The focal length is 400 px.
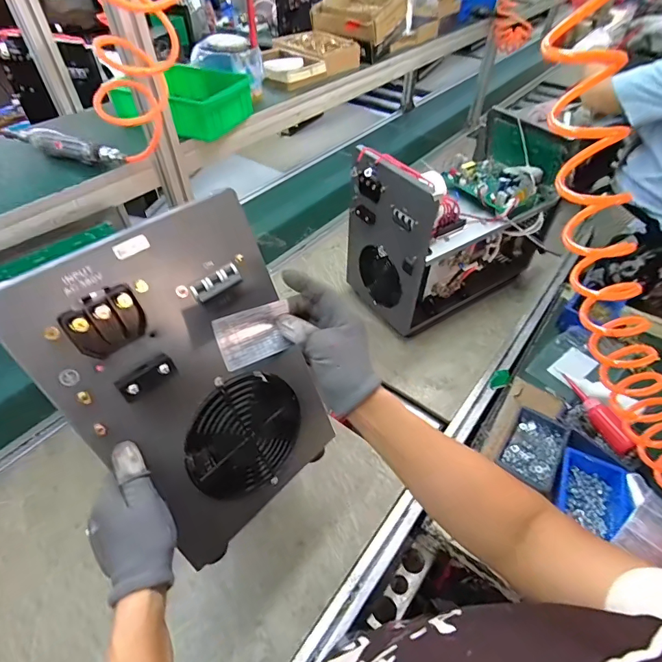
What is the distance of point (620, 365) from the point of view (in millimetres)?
467

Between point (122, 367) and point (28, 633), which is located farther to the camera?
point (28, 633)

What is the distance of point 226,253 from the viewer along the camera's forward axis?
1.312ft

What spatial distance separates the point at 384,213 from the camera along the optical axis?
784 mm

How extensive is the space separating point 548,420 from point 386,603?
0.436 metres

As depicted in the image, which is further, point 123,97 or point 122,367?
point 123,97

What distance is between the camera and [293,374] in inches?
19.56

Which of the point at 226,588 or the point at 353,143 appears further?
the point at 353,143

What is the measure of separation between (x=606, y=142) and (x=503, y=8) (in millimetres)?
1507

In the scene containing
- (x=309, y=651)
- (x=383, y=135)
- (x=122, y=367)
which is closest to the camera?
(x=122, y=367)

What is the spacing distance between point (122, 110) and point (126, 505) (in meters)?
0.776

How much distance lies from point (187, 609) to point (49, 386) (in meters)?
0.468

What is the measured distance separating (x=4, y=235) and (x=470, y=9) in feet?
5.880

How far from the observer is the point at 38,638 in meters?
0.573

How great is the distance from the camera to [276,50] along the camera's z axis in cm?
106.2

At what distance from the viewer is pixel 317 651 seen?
1.891 ft

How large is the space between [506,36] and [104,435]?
189.1 cm

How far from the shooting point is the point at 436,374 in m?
0.902

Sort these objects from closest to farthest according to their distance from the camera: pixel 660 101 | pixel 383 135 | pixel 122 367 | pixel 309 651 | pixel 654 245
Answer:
pixel 122 367 < pixel 309 651 < pixel 660 101 < pixel 654 245 < pixel 383 135

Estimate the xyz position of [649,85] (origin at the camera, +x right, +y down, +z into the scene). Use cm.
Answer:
(78.6, -60.6, 98.3)

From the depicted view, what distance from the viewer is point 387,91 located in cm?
186.5

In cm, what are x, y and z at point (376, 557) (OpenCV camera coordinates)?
(7.4, 37.1, 65.3)

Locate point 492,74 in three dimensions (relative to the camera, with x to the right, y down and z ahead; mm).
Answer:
(685, -1086, 1685)
